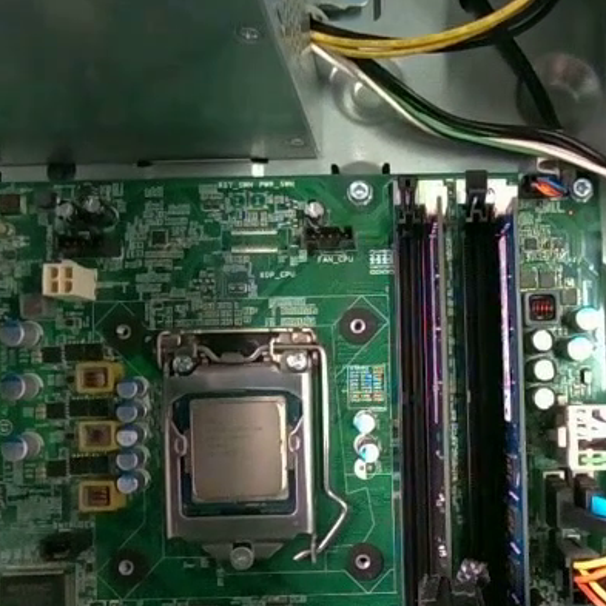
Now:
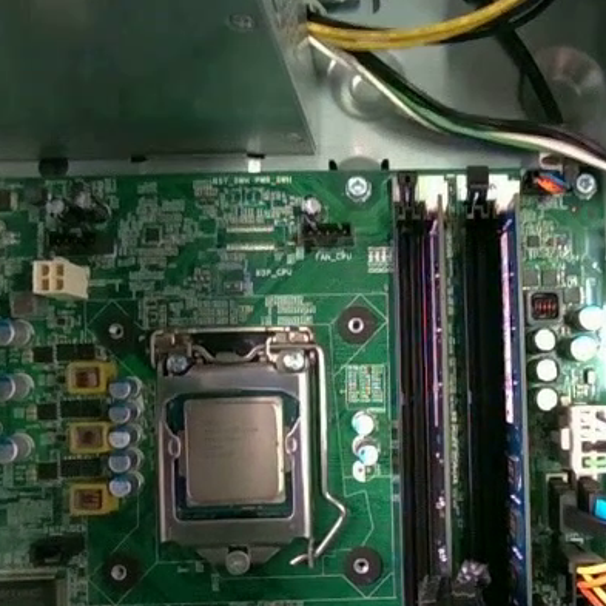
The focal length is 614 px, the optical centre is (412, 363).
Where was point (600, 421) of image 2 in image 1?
[596, 420]
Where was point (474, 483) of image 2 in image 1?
[473, 480]
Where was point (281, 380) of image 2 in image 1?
[284, 379]
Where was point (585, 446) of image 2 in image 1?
[581, 444]
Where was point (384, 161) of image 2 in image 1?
[385, 165]
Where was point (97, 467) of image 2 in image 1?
[105, 465]
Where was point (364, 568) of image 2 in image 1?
[366, 563]
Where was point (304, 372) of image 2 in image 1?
[307, 372]
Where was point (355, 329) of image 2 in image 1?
[357, 329]
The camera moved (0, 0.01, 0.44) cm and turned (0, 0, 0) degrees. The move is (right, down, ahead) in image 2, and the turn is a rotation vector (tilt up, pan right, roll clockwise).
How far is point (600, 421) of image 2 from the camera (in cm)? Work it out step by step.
Match in image 1: (596, 420)
Lens distortion: small
With the camera's turn undone = (596, 420) rotated by (0, 0, 0) degrees = (596, 420)
Shift in x = 596 − 600 = -4 px, too small to triangulate
Depth by eye ≈ 16.8 cm
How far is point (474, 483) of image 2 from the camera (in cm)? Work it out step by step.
Match in image 1: (473, 480)
Lens distortion: small
With the camera's turn undone = (473, 480) rotated by (0, 0, 0) degrees = (473, 480)
Shift in y = 480 − 483 = -3 px, too small to triangulate
Depth by eye ≈ 19.0 cm
